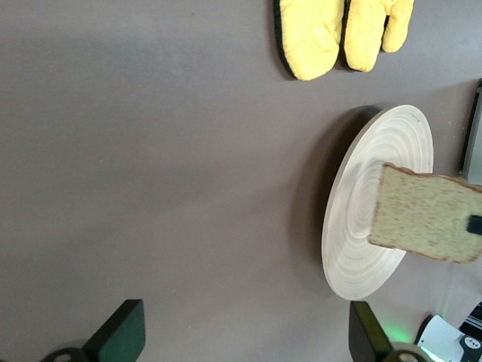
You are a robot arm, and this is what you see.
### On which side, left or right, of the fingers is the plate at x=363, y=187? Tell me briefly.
Right, that's it.

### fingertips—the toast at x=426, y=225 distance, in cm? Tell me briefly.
The toast at x=426, y=225 is 37.2cm away.

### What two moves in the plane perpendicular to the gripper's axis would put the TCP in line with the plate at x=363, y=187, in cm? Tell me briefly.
It's 15.2cm right and 3.5cm up in the gripper's frame.

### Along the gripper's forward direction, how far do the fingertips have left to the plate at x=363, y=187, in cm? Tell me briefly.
Approximately 36.1cm.

